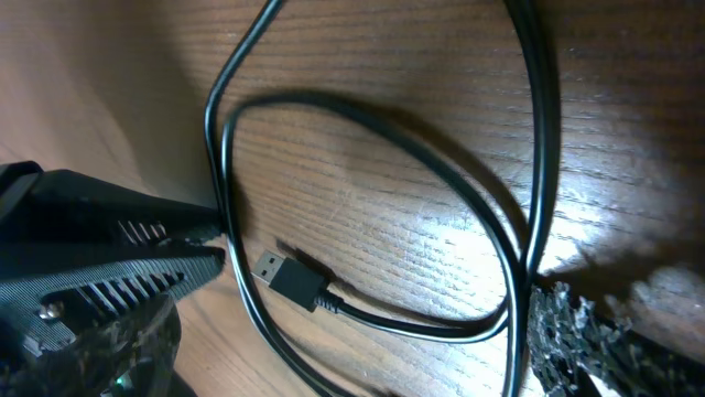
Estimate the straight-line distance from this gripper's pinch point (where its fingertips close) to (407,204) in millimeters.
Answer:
39

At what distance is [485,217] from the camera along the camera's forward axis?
0.092m

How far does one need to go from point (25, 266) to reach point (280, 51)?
116mm

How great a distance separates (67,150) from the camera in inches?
12.26

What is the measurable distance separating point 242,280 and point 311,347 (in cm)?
4.9

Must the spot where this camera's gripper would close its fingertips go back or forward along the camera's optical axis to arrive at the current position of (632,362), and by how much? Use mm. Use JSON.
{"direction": "back", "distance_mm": 32}

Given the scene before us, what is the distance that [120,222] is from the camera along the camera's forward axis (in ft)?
0.545

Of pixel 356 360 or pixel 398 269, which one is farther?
pixel 356 360

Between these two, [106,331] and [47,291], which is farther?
[47,291]

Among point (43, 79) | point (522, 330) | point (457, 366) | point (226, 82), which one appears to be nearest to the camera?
point (522, 330)

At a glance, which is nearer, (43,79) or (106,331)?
(106,331)

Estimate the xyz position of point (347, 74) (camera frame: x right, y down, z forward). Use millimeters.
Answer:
(0, -35, 104)

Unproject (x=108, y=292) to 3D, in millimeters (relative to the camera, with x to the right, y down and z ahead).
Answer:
(-100, 40, 147)

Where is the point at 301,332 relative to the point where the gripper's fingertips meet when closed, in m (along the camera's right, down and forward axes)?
(-0.023, 0.031, 0.079)

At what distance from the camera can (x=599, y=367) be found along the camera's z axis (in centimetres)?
7.1

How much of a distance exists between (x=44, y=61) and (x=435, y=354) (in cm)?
33.2

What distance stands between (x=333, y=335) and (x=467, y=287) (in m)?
0.076

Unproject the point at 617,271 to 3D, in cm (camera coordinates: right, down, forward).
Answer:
(5.9, 1.7, 7.8)

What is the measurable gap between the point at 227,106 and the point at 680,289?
149mm

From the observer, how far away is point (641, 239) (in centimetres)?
7.3

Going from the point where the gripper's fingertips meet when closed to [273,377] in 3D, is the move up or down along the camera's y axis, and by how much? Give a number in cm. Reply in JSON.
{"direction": "down", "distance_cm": 7.4}

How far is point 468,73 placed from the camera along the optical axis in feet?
0.272

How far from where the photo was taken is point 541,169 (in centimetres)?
8.0

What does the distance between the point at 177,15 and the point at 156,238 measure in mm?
102

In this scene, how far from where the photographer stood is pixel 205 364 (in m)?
0.291

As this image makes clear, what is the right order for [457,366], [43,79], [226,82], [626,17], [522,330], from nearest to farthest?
[626,17], [522,330], [457,366], [226,82], [43,79]

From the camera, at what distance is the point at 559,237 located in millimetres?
83
